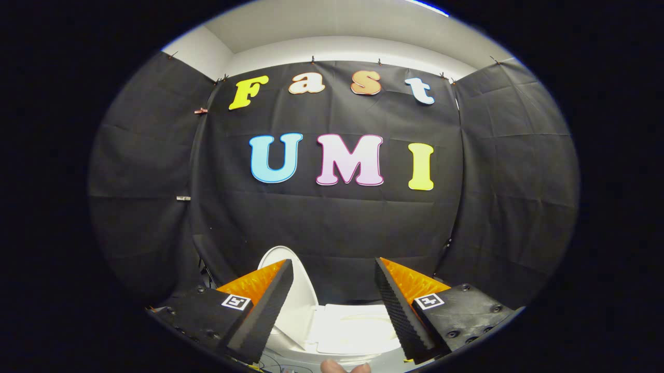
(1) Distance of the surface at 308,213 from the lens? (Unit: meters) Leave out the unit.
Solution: 0.947
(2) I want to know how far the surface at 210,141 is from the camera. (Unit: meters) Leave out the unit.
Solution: 0.930
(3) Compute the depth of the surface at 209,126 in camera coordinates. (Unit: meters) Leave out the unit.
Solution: 0.928
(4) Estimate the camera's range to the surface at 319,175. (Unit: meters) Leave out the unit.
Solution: 0.938
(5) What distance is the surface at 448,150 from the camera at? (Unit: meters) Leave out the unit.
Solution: 0.878
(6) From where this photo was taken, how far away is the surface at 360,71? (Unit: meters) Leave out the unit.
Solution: 0.902
